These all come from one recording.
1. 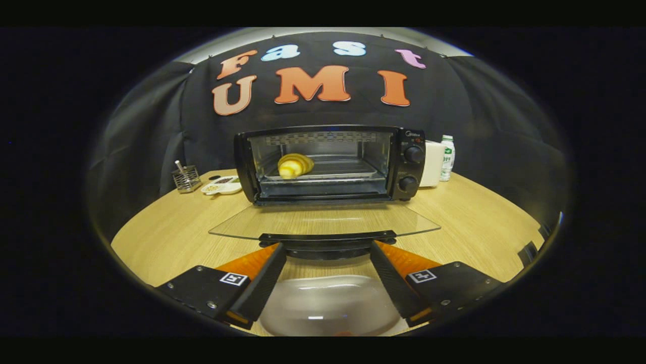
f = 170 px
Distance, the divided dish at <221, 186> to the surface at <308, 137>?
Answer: Estimated: 38.0 cm.
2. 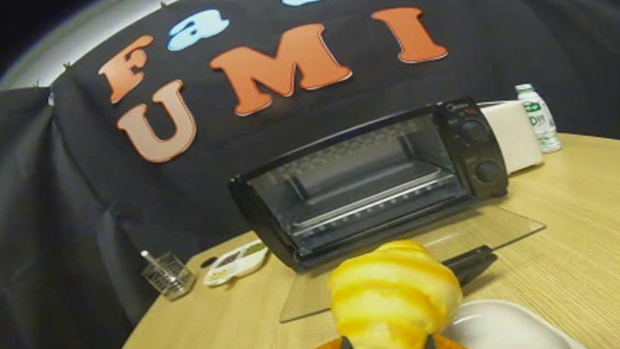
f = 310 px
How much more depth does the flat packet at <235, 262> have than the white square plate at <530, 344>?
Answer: Roughly 49.4 cm.
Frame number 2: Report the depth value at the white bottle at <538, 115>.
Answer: Around 48.0 cm.
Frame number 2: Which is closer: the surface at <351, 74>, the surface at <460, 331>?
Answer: That would be the surface at <460, 331>.
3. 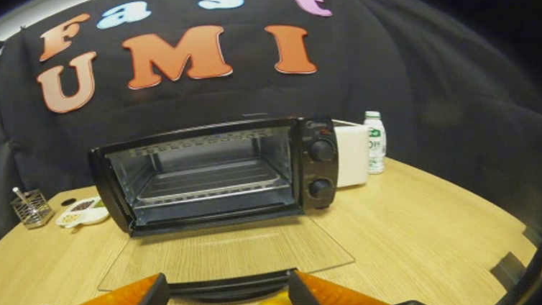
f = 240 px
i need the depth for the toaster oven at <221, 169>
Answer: The depth is 52.0 cm.
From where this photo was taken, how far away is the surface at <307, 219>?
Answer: Approximately 37.8 cm.
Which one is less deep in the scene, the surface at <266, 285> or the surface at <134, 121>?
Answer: That's the surface at <266, 285>.
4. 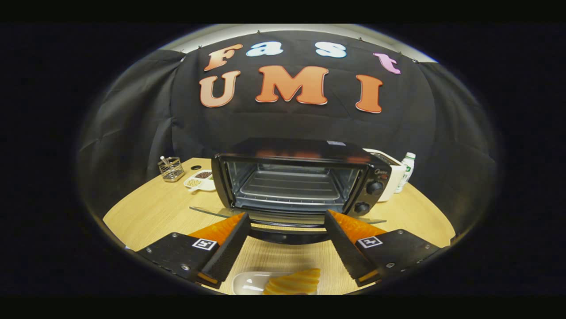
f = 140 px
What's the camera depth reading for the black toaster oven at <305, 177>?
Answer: 46.2 cm or so.
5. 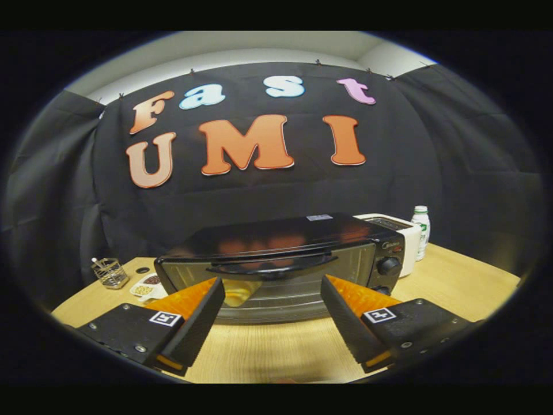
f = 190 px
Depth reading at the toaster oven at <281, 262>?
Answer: I'd estimate 22.7 cm.
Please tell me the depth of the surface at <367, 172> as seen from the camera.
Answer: The camera is 76.4 cm from the surface at <367, 172>.
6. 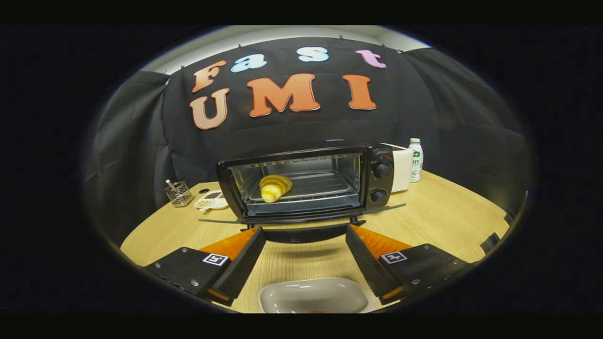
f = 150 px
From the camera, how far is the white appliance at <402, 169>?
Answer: About 39.2 cm from the camera.
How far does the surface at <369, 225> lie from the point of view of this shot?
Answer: About 30.4 cm.
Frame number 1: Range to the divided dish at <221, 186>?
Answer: Its depth is about 47.3 cm.
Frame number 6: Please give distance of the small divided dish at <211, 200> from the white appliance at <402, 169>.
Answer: Straight line: 66.5 cm.
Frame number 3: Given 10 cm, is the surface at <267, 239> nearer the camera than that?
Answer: no
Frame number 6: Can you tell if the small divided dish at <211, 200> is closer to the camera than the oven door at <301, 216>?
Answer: no
